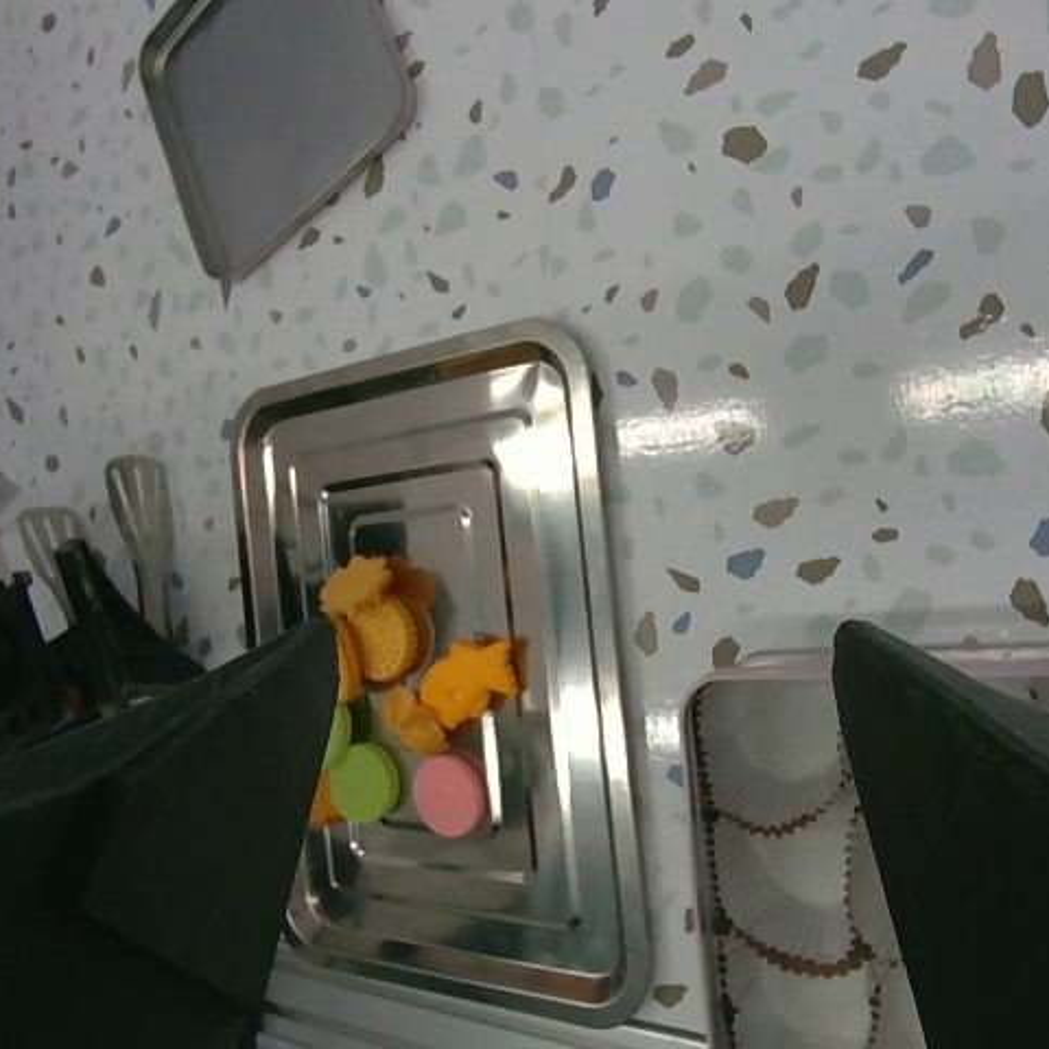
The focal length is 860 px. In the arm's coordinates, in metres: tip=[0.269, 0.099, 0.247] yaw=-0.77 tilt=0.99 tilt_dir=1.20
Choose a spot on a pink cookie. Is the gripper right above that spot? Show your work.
Pink cookie: at (451, 792)
Where the gripper would land: (882, 585)
Error right in the picture ≈ -0.220 m
Error up in the picture ≈ -0.116 m
Picture right, in the arm's axes = (cos(yaw), sin(yaw)) = (cos(-0.77), sin(-0.77)) = (0.718, -0.696)
Picture up, in the arm's axes = (-sin(yaw), cos(yaw)) = (0.696, 0.718)
Move = error right × picture right + error up × picture up = -0.220 × (0.718, -0.696) + (-0.116) × (0.696, 0.718) = (-0.239, 0.070) m
New position = tip + move = (0.269, 0.099) + (-0.239, 0.070) = (0.030, 0.169) m
Length of the move = √((-0.239)² + 0.070²) = 0.249 m
Lined up (within 0.02 m)? 0.249 ≥ 0.02, so no
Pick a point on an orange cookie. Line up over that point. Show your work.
Orange cookie: at (387, 632)
Where the gripper would land: (882, 585)
Error right in the picture ≈ -0.256 m
Error up in the picture ≈ -0.032 m
Picture right, in the arm's axes = (cos(yaw), sin(yaw)) = (cos(-0.77), sin(-0.77)) = (0.718, -0.696)
Picture up, in the arm's axes = (-sin(yaw), cos(yaw)) = (0.696, 0.718)
Move = error right × picture right + error up × picture up = -0.256 × (0.718, -0.696) + (-0.032) × (0.696, 0.718) = (-0.206, 0.155) m
New position = tip + move = (0.269, 0.099) + (-0.206, 0.155) = (0.063, 0.254) m
Length of the move = √((-0.206)² + 0.155²) = 0.258 m
Already lined up (within 0.02 m)? 0.258 ≥ 0.02, so no
